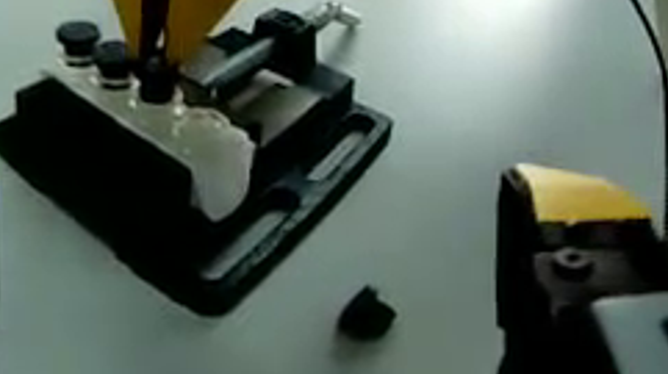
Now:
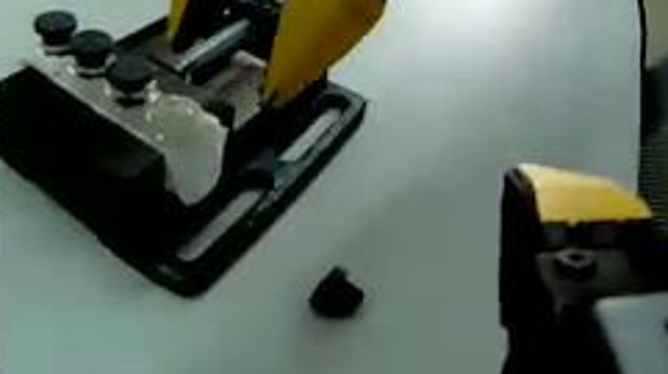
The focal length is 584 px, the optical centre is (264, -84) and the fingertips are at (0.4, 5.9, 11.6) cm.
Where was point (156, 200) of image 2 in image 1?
[181, 217]
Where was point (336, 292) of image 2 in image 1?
[366, 312]
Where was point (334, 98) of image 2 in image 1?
[358, 118]
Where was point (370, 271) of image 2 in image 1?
[400, 291]
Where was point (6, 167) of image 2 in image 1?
[23, 182]
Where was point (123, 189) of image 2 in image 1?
[147, 204]
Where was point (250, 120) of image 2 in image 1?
[277, 137]
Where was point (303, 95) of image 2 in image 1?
[326, 114]
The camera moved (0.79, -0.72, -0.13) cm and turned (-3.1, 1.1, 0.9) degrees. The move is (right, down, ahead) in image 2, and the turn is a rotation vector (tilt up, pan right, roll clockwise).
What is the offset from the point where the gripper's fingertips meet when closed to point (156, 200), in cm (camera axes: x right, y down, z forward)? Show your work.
Match in image 1: (181, 217)
Lens distortion: too large to triangulate
Depth by eye ≈ 18.7 cm
Right of the camera ≈ -3.8 cm
Down from the camera ≈ 10.1 cm
From the fingertips = (right, down, depth) - fingertips = (-3.8, 10.1, 18.7) - (0.4, 5.9, 11.6) = (-4.2, 4.2, 7.1) cm
Between the fingers? no
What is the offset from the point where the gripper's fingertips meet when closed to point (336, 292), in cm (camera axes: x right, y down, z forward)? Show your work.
Match in image 1: (366, 312)
Lens distortion: too large to triangulate
Depth by eye ≈ 17.3 cm
Right of the camera ≈ 2.5 cm
Down from the camera ≈ 13.2 cm
From the fingertips = (right, down, depth) - fingertips = (2.5, 13.2, 17.3) - (0.4, 5.9, 11.6) = (2.1, 7.3, 5.7) cm
Between the fingers? no
